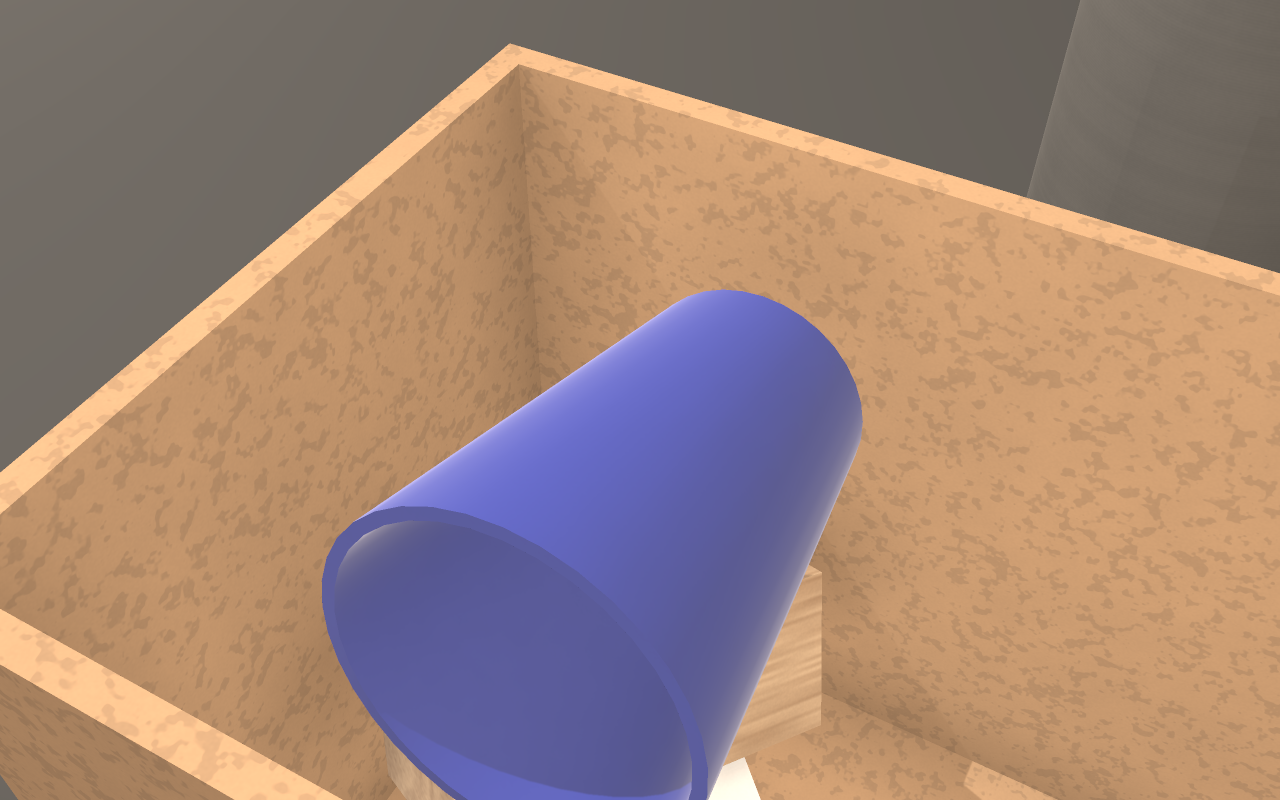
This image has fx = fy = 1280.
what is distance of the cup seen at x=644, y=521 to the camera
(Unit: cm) roughly 22.0 cm
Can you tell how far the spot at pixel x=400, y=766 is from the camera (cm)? roughly 34.6 cm
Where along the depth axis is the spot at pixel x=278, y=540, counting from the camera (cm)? roughly 30.8 cm
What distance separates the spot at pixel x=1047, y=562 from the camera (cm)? roughly 35.3 cm
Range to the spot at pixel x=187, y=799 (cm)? roughly 20.1 cm
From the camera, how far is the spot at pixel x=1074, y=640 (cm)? roughly 36.8 cm
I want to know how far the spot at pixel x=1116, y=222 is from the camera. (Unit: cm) roughly 33.9 cm
